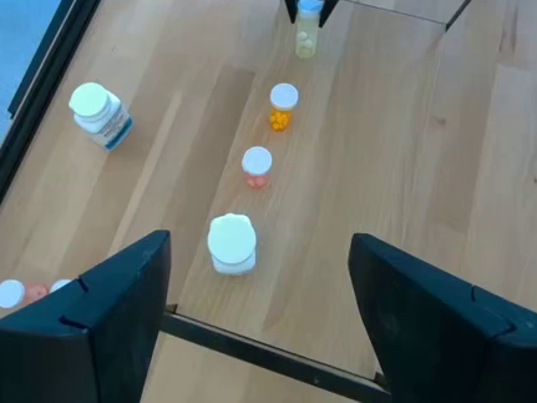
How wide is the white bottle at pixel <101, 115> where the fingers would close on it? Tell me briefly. About 4.9 cm across.
